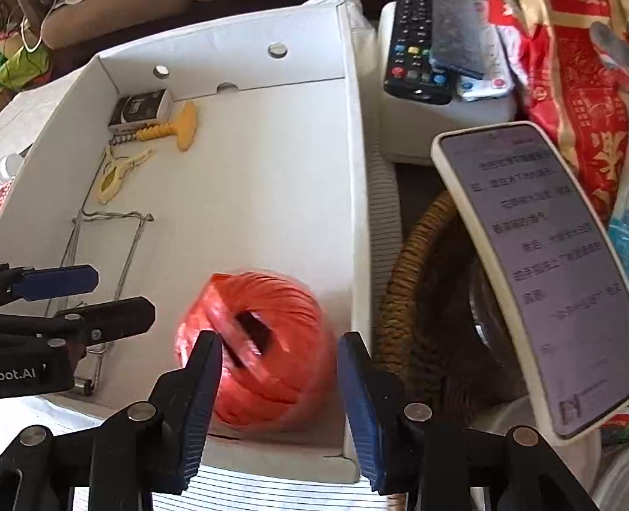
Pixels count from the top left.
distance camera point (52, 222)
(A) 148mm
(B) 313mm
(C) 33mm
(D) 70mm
B
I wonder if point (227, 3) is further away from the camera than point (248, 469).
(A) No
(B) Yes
B
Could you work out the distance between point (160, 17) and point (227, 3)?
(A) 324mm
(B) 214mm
B
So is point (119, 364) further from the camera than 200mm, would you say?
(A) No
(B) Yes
B
